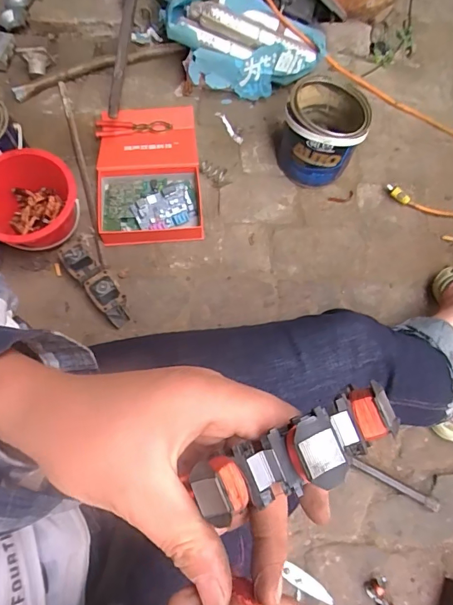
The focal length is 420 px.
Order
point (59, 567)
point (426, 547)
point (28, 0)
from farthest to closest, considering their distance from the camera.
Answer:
point (28, 0) → point (426, 547) → point (59, 567)

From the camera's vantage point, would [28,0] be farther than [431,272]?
Yes

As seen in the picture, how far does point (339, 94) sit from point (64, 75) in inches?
25.44

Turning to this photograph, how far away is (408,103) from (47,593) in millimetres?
1098

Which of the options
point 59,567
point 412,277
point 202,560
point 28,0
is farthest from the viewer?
point 28,0

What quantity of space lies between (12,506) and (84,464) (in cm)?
10.1

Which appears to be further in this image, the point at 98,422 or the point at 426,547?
the point at 426,547

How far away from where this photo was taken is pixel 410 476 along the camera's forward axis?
73.1 cm

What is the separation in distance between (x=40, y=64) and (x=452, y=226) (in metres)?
1.002

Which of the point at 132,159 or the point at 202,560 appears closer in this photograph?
the point at 202,560

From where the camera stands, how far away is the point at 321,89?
83.5cm

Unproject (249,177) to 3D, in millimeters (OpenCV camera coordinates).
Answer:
(51, -275, 926)

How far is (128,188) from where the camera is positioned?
888mm

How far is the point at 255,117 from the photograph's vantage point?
966 mm

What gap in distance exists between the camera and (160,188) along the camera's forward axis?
0.893 metres

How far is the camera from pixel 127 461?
0.171 meters

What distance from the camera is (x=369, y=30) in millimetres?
1010

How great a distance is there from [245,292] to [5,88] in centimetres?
76.5

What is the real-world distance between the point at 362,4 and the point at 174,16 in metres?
0.428

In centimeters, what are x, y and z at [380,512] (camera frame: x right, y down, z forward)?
(26.2, 35.8, 71.3)

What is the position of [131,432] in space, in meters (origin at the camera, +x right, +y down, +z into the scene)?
(-0.039, 0.053, 0.173)

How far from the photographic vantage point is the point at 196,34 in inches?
35.11

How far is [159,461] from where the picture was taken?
17.2 centimetres
